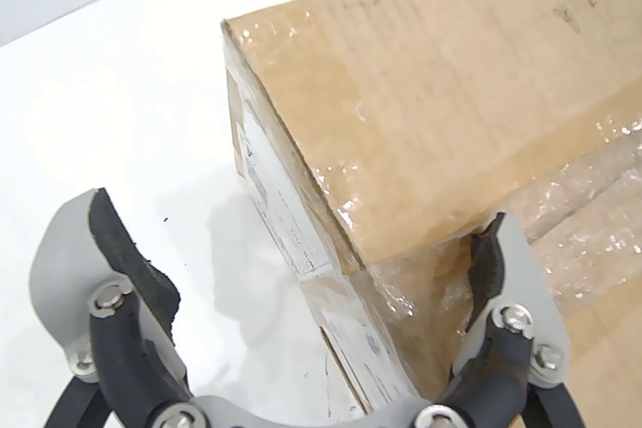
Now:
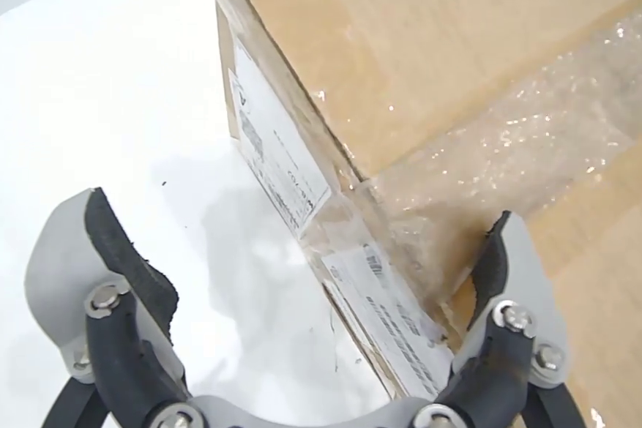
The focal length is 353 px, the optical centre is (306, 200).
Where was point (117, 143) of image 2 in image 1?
[126, 176]
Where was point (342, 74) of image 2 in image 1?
[350, 153]
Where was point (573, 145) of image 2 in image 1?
[586, 231]
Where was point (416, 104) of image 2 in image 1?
[424, 187]
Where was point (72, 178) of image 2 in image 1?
hidden
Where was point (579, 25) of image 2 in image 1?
[598, 100]
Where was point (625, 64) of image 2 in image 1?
out of view
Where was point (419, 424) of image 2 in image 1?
on the gripper
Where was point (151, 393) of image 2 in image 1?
on the gripper
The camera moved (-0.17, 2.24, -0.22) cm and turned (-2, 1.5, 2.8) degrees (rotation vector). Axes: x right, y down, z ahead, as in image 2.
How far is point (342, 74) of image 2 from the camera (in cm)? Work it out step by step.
In image 1: (350, 153)
Lens distortion: small
Without the rotation = (350, 153) rotated by (2, -1.5, -2.8) degrees = (338, 139)
Shift in y = 139 − 74 = 65 px
Pixels from centre = 139 − 200 = -61 px
Depth = (focal length × move down − pixels from centre × move ahead) / shift = (353 × 2.24 − (-61) × (-0.22)) / 65 = (790.72 − 13.42) / 65 = 777.3 / 65 = 12.0 cm
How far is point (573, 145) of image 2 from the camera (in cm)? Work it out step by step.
In image 1: (586, 231)
Lens distortion: too large to triangulate
Depth ≈ 12.7 cm
